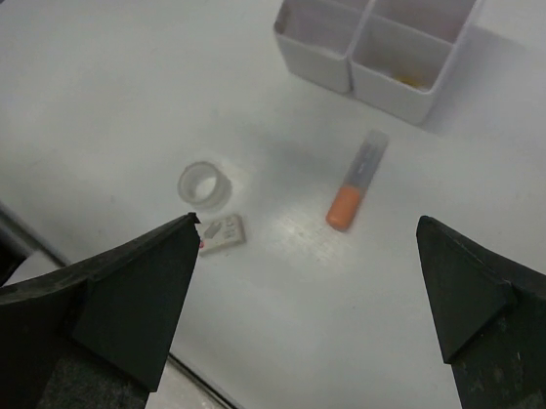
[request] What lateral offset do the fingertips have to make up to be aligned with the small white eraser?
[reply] left 10.0 centimetres
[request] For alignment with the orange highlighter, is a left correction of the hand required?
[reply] no
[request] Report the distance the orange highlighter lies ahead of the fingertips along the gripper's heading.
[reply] approx. 16.9 centimetres
